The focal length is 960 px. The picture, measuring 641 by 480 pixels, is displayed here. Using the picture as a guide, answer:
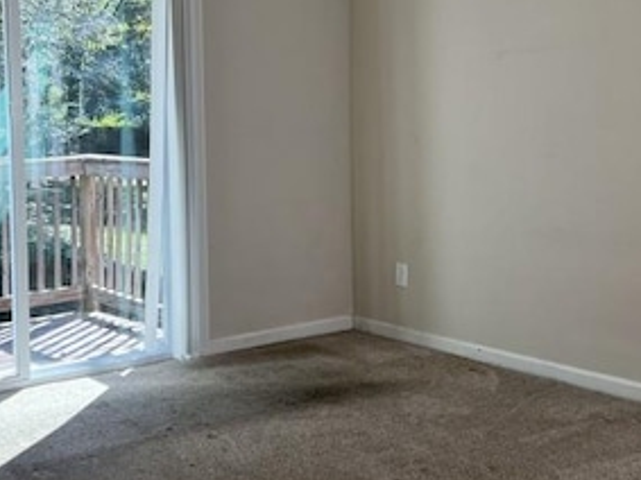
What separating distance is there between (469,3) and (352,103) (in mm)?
968

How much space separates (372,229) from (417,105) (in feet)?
2.56

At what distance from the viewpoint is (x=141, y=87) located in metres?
4.85

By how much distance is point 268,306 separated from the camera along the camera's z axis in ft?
17.4

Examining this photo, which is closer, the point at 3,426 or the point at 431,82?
the point at 3,426

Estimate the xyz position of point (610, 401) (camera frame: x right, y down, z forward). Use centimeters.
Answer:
(125, 69, 438)

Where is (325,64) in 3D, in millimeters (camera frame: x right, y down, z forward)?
(22, -996, 5385)

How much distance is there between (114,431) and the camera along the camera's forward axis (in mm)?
3946

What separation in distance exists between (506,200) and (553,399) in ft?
3.30

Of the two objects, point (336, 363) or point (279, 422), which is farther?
point (336, 363)

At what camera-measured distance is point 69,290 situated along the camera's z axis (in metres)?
4.78

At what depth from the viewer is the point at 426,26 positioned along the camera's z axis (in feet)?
16.7

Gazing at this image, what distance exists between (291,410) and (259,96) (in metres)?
1.78

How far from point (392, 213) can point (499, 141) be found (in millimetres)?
827

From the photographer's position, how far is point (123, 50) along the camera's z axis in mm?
4773

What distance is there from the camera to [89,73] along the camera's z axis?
4665mm

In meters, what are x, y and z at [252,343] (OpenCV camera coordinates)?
(-0.37, 0.55, 5.23)

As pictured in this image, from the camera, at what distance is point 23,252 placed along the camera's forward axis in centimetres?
445

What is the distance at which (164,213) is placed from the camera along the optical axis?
16.0 feet

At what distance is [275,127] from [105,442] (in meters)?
2.08

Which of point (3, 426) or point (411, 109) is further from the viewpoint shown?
point (411, 109)
